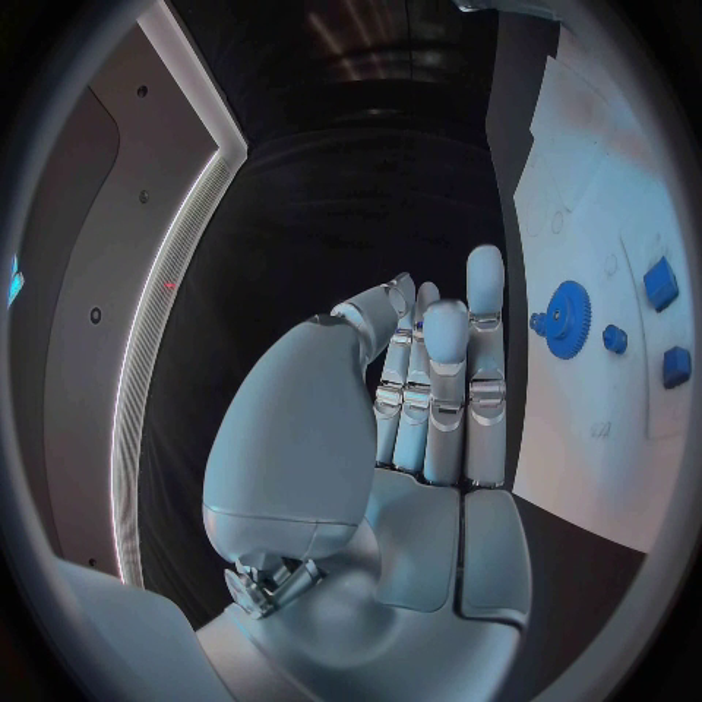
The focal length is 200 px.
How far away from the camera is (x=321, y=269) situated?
2.430ft

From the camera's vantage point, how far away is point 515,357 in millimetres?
232

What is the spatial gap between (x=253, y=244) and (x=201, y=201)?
2.475 ft

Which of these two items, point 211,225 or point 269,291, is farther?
point 211,225

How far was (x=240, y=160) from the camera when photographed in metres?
1.171

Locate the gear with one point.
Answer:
(563, 313)

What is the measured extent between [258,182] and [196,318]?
0.797 meters

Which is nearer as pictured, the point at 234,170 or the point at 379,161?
the point at 379,161

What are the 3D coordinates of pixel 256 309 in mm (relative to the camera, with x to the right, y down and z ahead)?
(-416, -149, 786)

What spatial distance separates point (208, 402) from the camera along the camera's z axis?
2.497 ft

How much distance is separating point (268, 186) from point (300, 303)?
0.775 m

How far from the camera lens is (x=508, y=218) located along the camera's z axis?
0.270m

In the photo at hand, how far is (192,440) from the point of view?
2.457 ft

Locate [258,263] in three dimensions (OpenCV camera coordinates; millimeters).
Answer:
(-454, -337, 845)

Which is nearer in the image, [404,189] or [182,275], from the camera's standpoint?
[404,189]

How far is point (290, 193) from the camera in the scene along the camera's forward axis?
90.6 centimetres

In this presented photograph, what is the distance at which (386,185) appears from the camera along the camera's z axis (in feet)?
2.490

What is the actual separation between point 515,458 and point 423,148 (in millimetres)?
1103
